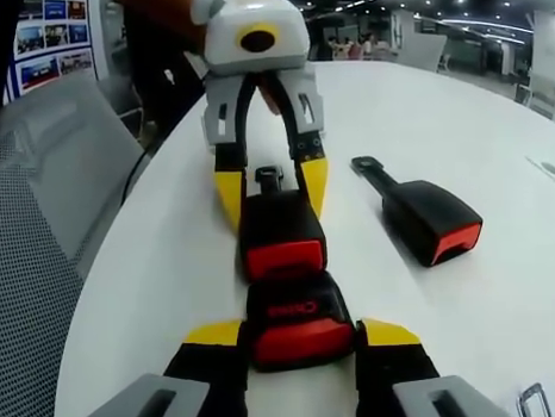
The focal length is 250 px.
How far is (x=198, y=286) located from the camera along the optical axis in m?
0.162

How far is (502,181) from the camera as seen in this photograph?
0.204 metres

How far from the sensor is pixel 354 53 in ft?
13.127

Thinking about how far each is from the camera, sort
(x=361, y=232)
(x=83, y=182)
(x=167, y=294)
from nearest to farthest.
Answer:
1. (x=167, y=294)
2. (x=361, y=232)
3. (x=83, y=182)

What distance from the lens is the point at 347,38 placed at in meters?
4.250

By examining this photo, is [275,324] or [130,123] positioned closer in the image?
[275,324]

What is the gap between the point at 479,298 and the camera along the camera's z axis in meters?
0.119

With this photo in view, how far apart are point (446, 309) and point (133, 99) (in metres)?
2.181

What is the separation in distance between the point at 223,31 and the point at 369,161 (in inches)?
7.58

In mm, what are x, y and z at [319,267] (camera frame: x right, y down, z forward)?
(25, 34, 143)

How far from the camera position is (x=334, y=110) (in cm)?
43.0

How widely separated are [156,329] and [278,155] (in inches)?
9.14

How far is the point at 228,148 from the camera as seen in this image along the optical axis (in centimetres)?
18.4

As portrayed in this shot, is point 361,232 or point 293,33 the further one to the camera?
point 361,232

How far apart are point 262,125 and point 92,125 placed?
11.05 inches

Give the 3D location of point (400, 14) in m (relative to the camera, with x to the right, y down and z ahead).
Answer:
(2.483, -4.091, 3.596)

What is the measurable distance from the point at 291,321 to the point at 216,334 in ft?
0.111

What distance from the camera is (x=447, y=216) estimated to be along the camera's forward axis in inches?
5.41

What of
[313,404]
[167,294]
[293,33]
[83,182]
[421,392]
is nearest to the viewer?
[421,392]

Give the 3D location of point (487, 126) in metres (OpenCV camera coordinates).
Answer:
(0.385, -0.156, 0.325)

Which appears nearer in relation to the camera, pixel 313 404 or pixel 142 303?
pixel 313 404

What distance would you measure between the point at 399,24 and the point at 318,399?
5.943m

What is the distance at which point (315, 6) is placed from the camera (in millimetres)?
4156
